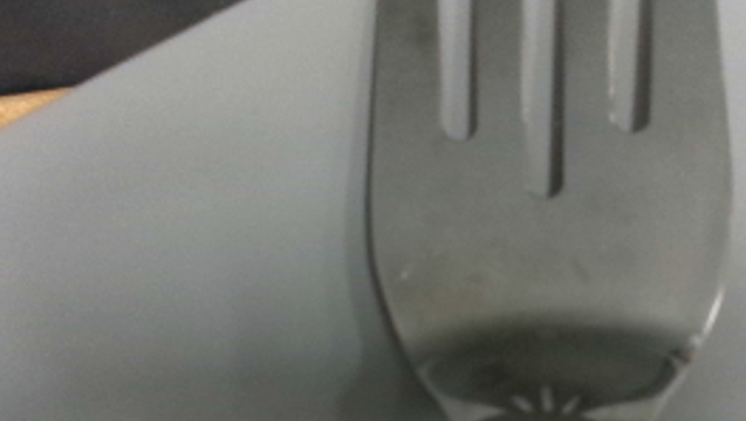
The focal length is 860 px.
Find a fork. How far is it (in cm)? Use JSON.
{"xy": [495, 187], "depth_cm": 9.8}
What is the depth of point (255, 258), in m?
0.106
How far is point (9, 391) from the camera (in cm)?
10.4
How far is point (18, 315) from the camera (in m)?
0.106
